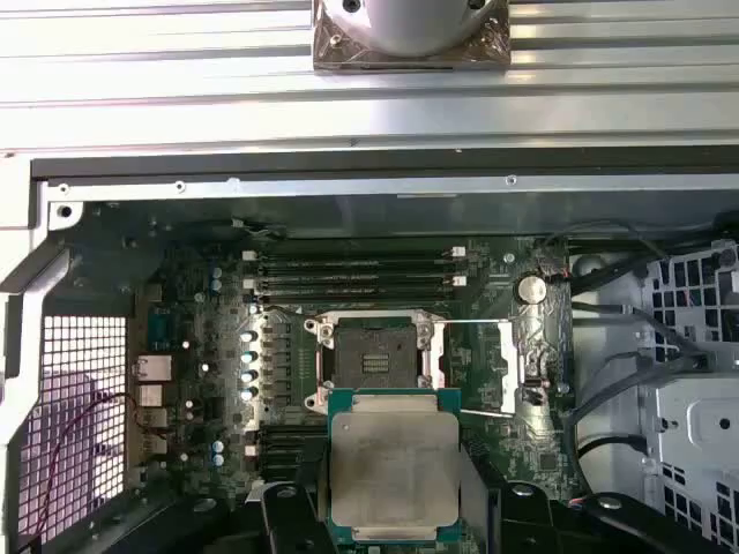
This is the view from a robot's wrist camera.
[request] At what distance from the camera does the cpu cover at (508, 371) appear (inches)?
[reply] 12.9 inches
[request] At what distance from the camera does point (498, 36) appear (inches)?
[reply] 14.2 inches
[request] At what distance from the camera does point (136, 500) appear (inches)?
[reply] 11.6 inches
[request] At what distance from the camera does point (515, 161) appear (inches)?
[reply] 7.4 inches
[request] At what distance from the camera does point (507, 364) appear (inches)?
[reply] 13.0 inches
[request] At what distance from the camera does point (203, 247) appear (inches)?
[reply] 13.3 inches
